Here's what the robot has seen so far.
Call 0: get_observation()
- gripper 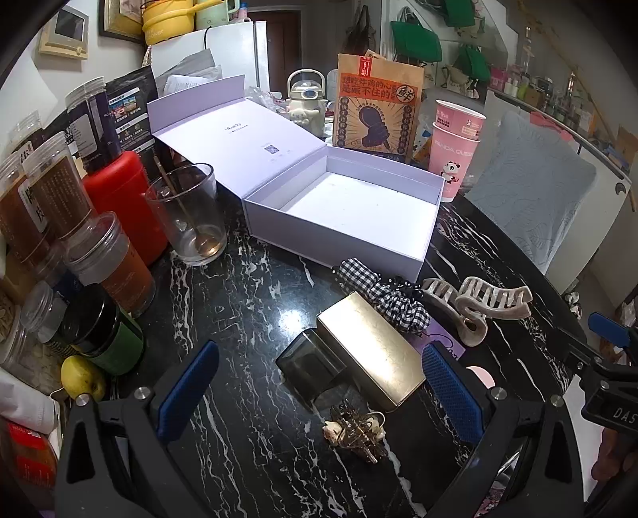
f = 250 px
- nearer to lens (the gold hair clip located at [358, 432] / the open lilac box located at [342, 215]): The gold hair clip.
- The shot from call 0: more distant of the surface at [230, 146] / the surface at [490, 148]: The surface at [490, 148].
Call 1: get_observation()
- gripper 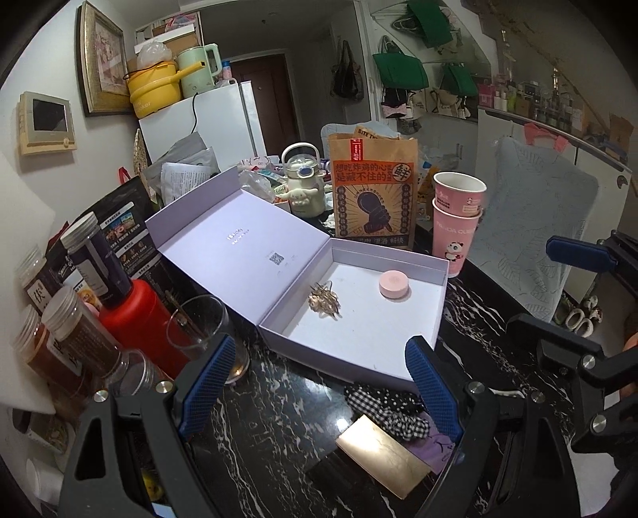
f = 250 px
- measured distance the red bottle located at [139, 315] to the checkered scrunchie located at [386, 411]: 312 mm.
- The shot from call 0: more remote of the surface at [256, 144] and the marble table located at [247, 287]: The surface at [256, 144].
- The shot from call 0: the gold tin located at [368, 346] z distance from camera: 183 mm.
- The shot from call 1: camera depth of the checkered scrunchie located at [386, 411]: 219 mm.
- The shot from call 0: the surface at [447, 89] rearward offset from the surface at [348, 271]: 1412 mm.
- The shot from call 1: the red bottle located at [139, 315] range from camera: 246 mm.
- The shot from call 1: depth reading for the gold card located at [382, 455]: 186 mm.
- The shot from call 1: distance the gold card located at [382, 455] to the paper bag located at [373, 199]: 382 mm.
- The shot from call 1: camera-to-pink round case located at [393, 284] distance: 386 mm.
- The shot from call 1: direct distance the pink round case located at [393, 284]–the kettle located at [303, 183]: 336 mm.
